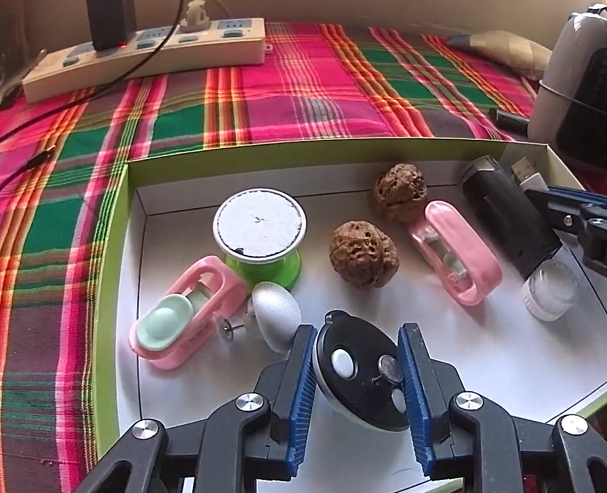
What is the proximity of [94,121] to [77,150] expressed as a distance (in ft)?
0.124

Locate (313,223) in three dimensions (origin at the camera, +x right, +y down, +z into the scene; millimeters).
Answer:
(5, -11, 168)

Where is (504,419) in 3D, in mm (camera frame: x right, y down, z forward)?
(44, 40, 63)

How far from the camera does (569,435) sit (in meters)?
0.051

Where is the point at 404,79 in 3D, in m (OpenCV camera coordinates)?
(0.090, -0.157, 0.290)

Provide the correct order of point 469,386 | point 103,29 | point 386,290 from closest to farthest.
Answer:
point 469,386, point 386,290, point 103,29

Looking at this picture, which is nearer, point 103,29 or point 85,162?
point 85,162

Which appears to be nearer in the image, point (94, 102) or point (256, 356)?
point (256, 356)

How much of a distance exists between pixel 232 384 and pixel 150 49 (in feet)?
0.925

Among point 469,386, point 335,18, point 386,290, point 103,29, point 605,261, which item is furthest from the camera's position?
point 335,18

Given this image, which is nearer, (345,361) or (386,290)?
(345,361)

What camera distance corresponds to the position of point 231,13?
37.9 cm

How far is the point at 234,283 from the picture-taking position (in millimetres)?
125

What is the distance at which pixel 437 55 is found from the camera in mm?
352

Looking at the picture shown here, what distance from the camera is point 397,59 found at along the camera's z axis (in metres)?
0.322

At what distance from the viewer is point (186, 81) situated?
259 mm

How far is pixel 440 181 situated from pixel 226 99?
0.526 ft

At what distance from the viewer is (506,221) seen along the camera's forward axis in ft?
0.500

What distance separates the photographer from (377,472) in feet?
0.335

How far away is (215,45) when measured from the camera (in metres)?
0.263

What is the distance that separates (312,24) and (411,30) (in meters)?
0.157

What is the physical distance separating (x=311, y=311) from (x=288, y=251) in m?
0.033

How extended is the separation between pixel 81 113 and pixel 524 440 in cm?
33.2
